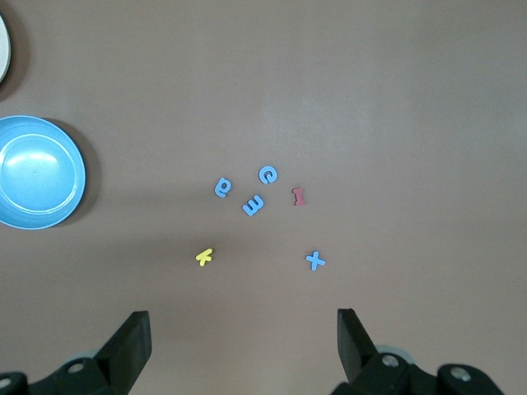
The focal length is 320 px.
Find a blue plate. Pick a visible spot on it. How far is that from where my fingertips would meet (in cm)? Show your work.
Where the fingertips would meet: pixel (244, 314), depth ≈ 16.4 cm
Blue plate: pixel (43, 173), depth ≈ 56.4 cm
Ahead = object depth − fingertip depth = 56.4 − 16.4 = 40.0 cm
Right of the fingertips ≈ -38.6 cm
Down from the fingertips ≈ -10.6 cm
Total distance = √(ahead² + right² + down²) = √(40.0² + (-38.6)² + (-10.6)²) = 56.6 cm
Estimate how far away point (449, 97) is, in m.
0.576
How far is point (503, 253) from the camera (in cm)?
61.9
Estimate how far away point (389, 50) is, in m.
0.562
